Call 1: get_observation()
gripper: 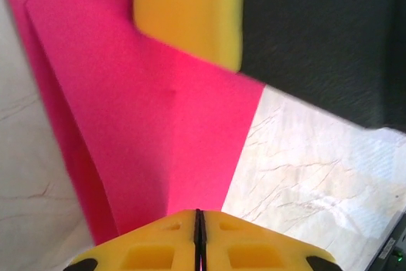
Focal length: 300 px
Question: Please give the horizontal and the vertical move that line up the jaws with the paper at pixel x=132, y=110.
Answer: left: 21 mm and up: 30 mm

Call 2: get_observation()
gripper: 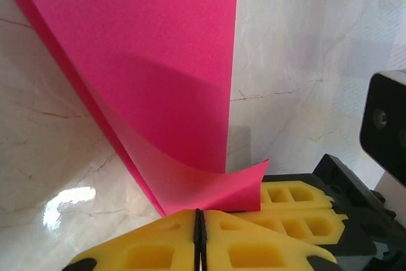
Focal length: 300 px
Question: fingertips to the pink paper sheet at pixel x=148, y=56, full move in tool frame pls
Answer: left: 17 mm, up: 45 mm and forward: 29 mm

